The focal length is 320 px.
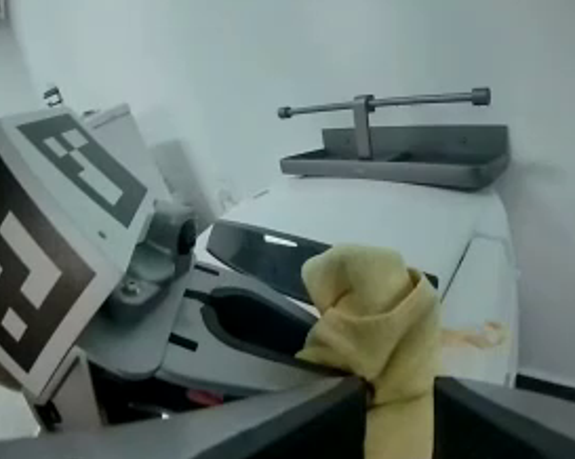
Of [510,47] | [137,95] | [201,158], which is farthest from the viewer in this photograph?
[137,95]

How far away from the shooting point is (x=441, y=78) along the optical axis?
32.0 cm

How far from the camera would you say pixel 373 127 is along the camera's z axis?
1.390ft

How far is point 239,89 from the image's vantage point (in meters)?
0.60

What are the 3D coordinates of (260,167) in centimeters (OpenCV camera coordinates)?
(-5.9, -12.8, 67.7)

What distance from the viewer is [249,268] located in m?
0.34

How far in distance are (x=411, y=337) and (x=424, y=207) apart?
6.53 inches

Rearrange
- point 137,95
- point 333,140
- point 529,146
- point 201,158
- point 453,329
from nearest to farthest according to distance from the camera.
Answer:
point 453,329 → point 529,146 → point 333,140 → point 201,158 → point 137,95

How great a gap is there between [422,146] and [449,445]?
0.37 m

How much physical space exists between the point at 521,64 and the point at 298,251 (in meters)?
0.30

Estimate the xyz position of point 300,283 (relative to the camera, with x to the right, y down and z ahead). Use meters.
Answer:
(0.010, 0.046, 0.278)

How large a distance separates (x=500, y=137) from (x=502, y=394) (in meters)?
0.32

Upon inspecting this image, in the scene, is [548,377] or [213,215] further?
[213,215]

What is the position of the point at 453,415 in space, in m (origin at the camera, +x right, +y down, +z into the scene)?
(0.048, 0.060, 0.081)

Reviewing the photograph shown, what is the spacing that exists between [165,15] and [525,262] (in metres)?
0.87

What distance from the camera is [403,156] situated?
389 mm

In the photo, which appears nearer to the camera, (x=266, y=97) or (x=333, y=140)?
(x=333, y=140)

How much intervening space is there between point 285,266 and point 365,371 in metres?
0.16

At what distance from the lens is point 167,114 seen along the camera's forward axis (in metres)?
0.87

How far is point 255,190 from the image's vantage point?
28.84 inches

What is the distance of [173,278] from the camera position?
15.7 cm

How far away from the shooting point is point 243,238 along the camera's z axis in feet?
1.19

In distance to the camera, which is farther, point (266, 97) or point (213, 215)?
point (213, 215)
